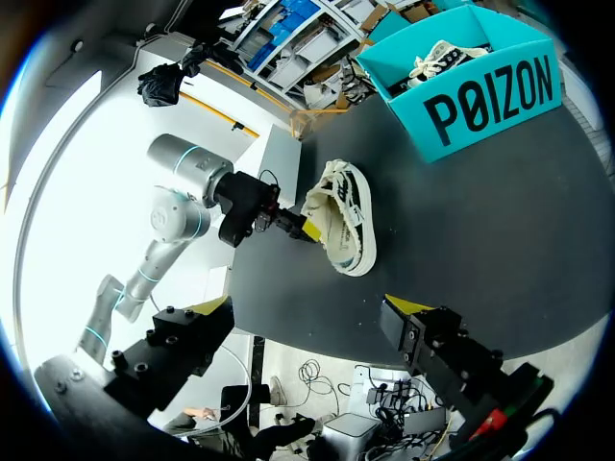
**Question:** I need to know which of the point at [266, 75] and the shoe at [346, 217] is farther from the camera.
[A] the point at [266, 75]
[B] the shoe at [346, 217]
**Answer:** [A]

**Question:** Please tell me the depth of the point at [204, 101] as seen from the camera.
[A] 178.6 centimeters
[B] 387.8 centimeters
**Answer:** [A]

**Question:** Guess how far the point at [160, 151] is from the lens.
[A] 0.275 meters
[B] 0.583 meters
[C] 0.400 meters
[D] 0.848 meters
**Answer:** [A]

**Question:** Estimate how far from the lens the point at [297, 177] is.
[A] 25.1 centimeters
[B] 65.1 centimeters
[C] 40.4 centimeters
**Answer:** [B]

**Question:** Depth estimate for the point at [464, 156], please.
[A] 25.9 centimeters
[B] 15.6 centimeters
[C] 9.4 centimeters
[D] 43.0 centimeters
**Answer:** [A]

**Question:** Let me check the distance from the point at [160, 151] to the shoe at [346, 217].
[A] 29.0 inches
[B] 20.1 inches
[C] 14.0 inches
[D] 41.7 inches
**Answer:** [C]

